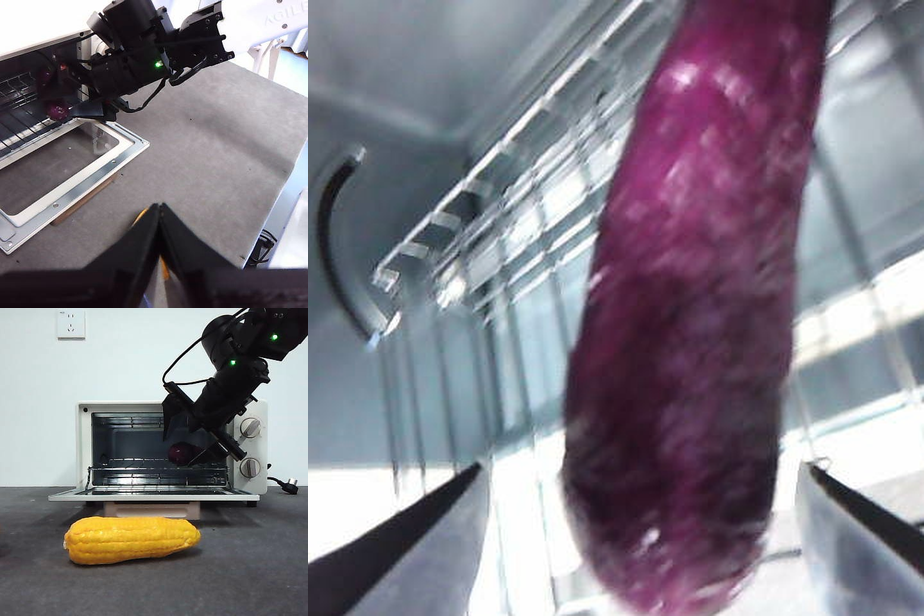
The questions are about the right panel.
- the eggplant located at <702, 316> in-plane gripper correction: Right 1 cm, then up 4 cm.
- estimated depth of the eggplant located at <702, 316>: 11 cm.
